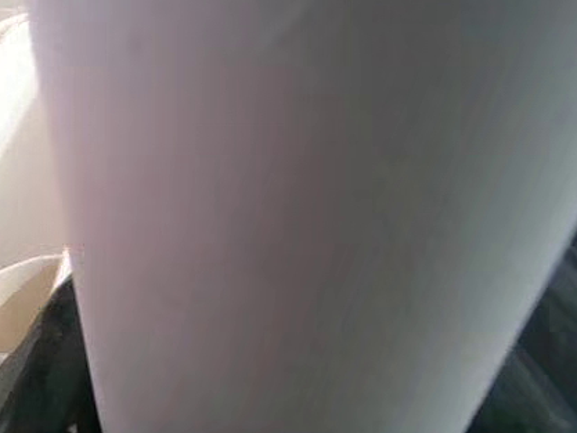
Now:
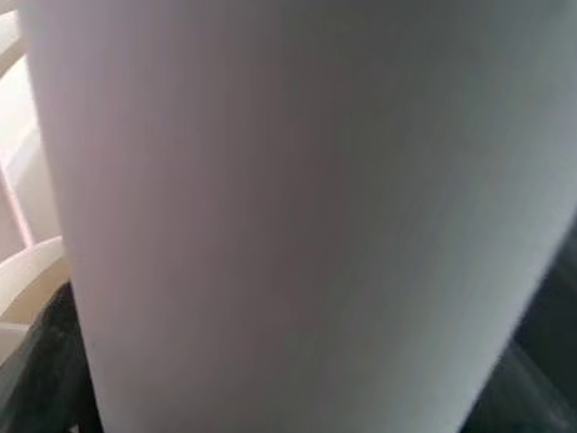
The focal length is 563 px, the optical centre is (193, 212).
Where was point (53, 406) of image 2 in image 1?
on the gripper
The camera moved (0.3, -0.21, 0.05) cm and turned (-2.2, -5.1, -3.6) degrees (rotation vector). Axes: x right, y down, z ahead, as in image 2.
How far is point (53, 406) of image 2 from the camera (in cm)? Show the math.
Same point in image 1: it moves with the camera, so can't triangulate
Estimated depth: about 5.9 cm
